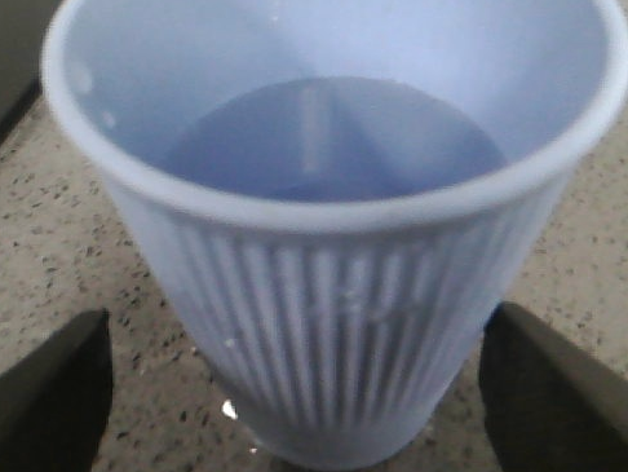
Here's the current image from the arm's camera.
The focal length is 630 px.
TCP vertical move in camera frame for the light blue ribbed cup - Up.
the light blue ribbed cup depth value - 8 centimetres.
